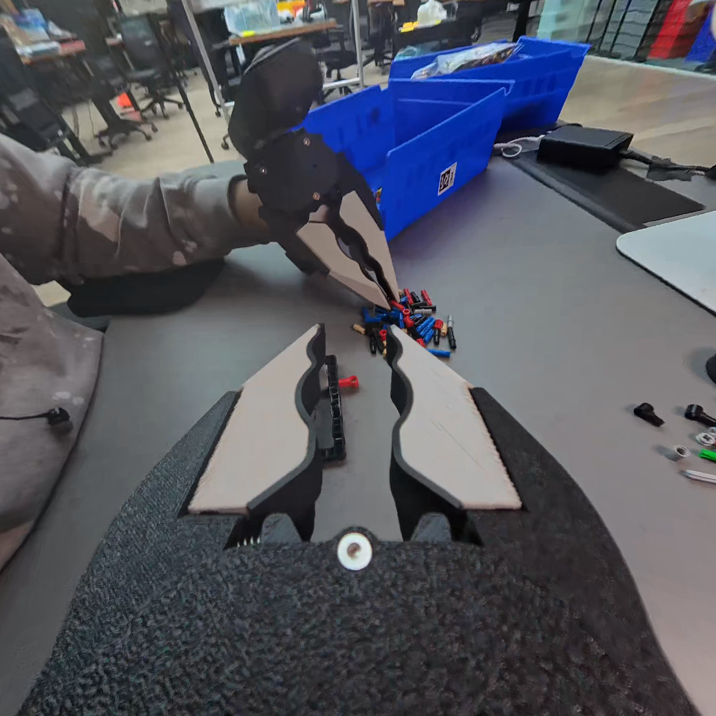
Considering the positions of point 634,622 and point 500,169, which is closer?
point 634,622

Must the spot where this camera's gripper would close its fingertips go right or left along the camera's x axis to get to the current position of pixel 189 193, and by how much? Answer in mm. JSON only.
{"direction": "left", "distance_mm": 168}

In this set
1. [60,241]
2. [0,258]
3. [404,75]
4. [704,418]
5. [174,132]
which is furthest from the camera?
[174,132]

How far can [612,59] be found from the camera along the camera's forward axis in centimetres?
363.8

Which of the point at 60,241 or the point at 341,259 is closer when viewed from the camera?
the point at 341,259

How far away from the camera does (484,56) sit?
544 millimetres

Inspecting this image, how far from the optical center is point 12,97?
2.195m

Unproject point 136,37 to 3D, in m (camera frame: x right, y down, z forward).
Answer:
(-2.715, -3.927, 3.685)

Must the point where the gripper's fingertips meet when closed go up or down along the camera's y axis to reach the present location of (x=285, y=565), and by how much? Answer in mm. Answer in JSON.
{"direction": "down", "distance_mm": 49}

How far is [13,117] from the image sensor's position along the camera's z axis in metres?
2.392

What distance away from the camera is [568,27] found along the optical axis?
410.7 centimetres

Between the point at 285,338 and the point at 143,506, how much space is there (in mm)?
234

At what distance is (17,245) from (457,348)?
444 mm

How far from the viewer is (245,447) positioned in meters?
0.075

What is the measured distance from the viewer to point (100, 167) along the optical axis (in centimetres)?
310.7

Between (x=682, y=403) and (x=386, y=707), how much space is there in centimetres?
27.7

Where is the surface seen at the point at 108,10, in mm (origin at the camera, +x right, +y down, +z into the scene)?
(-3034, -4232, 3656)

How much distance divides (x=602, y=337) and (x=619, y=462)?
110 millimetres

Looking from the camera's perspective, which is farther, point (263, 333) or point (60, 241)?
point (60, 241)

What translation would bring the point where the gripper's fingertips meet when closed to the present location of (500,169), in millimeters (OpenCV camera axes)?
(223, -281, 318)

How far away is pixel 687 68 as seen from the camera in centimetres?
303.1

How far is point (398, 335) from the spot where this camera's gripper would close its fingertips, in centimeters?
3.4

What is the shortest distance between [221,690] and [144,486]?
43 millimetres

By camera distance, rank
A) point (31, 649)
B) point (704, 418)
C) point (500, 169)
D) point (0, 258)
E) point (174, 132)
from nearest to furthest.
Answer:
point (31, 649)
point (704, 418)
point (0, 258)
point (500, 169)
point (174, 132)

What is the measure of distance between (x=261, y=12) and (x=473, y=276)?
301.4 cm

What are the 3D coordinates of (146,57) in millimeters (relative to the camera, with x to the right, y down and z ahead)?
(-2681, -3812, 3812)

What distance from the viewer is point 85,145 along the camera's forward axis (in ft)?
11.739
